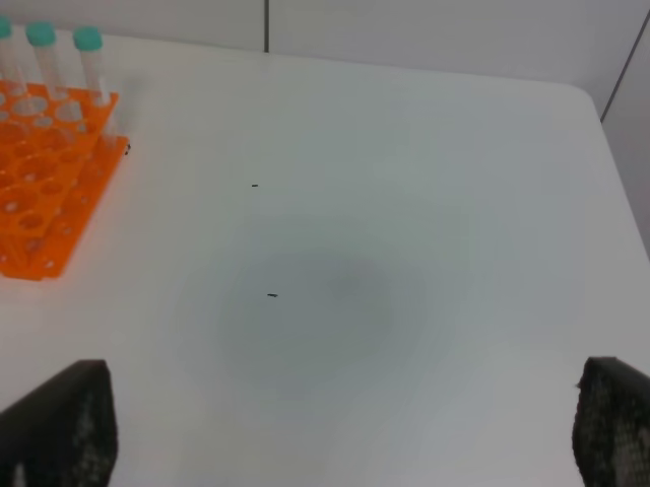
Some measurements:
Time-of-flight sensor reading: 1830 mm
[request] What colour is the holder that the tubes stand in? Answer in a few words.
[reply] Bright orange.
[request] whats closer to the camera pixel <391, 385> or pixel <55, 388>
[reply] pixel <55, 388>
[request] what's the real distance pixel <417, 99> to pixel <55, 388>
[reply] 596 mm
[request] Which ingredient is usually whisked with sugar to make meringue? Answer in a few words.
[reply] Egg whites.
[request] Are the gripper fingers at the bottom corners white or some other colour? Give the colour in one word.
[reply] Black
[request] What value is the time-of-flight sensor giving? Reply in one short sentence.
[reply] The time-of-flight sensor reads 1830 mm.
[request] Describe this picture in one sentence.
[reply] A mostly bare, pale work surface has a holder with capped tubes at its left edge, and two dark gripper fingers show at the bottom corners.
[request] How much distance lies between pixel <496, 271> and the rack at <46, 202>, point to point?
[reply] 346 mm
